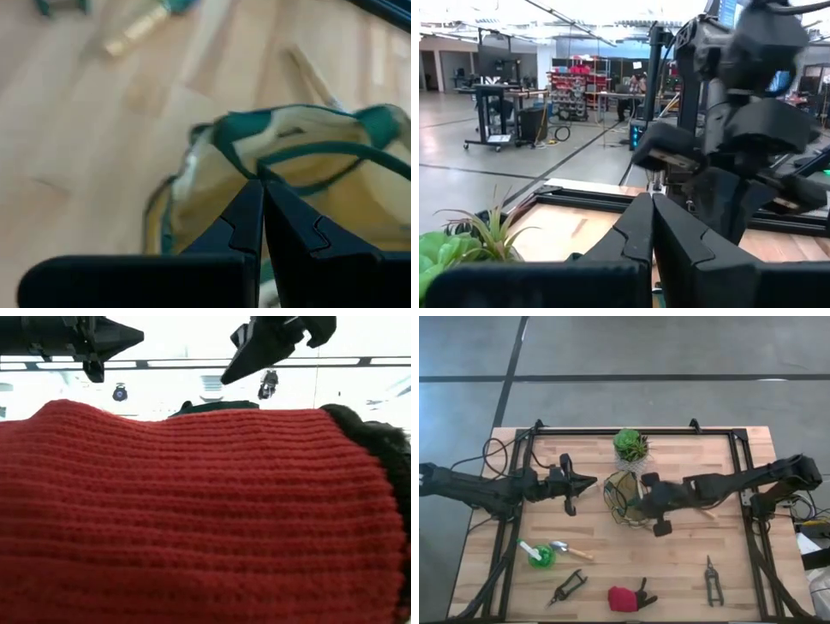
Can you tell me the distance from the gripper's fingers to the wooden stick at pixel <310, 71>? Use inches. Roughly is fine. about 12 inches
